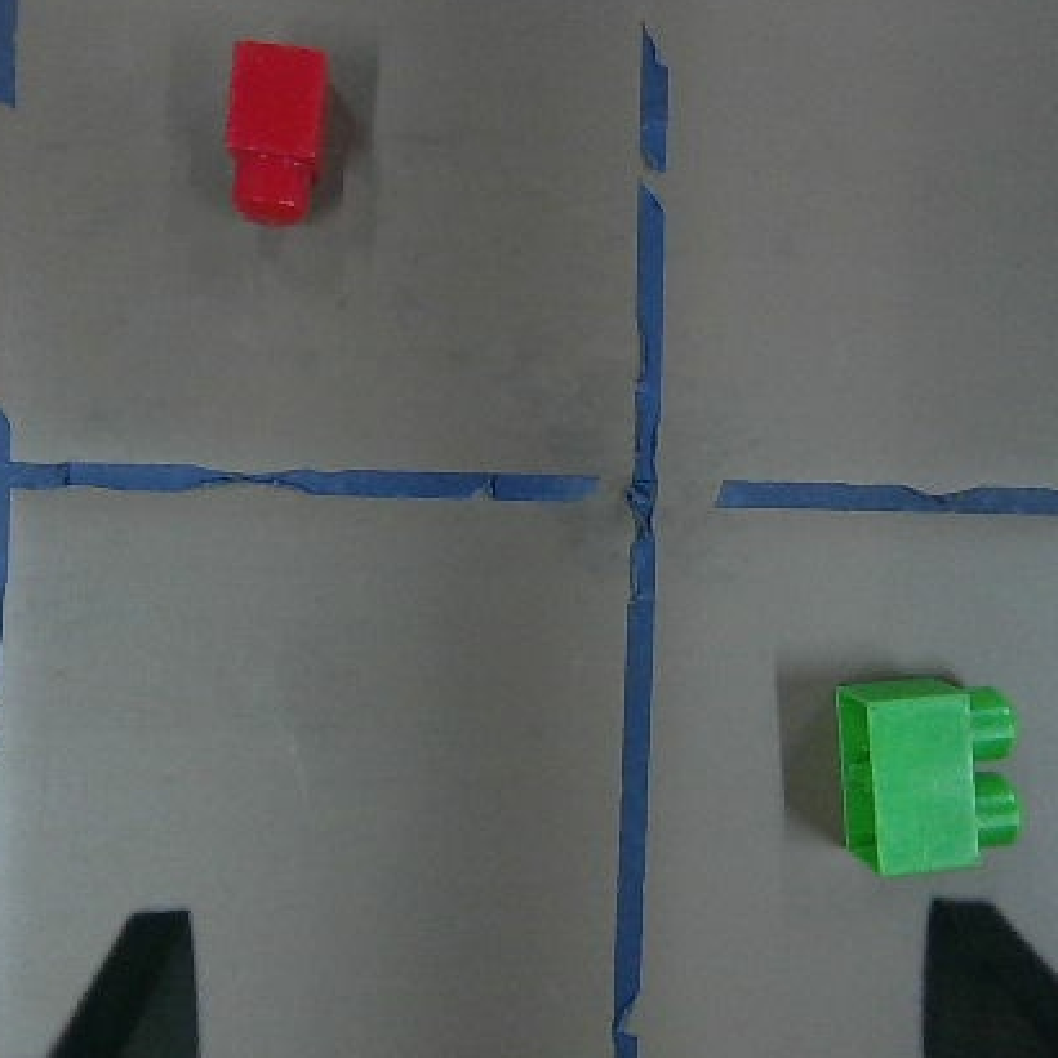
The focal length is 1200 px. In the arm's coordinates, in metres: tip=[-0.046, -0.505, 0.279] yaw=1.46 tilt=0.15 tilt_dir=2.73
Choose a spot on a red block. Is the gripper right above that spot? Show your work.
Red block: at (279, 81)
Spot straight below the gripper: (465, 683)
Offset right in the picture ≈ -0.061 m
Offset up in the picture ≈ 0.210 m
Picture right, in the arm's axes = (cos(yaw), sin(yaw)) = (cos(1.46), sin(1.46)) = (0.111, 0.994)
Picture up, in the arm's axes = (-sin(yaw), cos(yaw)) = (-0.994, 0.111)
Move = offset right × picture right + offset up × picture up = -0.061 × (0.111, 0.994) + 0.210 × (-0.994, 0.111) = (-0.216, -0.037) m
Goal = tip + move = (-0.046, -0.505) + (-0.216, -0.037) = (-0.262, -0.542) m
Length of the move = √((-0.216)² + (-0.037)²) = 0.219 m
Lined up (within 0.02 m)? 0.219 ≥ 0.02, so no
